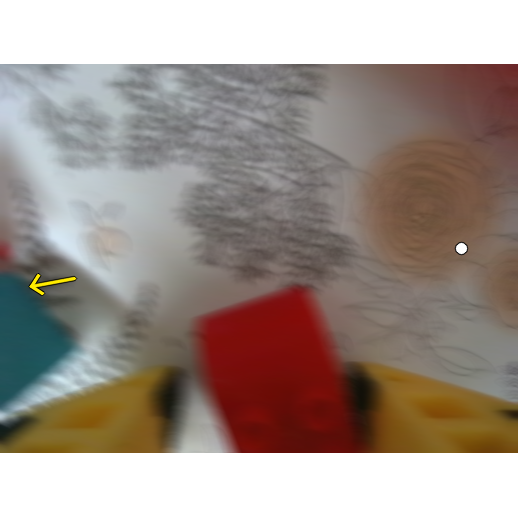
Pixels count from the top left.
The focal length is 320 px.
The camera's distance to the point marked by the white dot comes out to 3.7 inches.
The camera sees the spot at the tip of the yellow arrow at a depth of 3.4 inches.
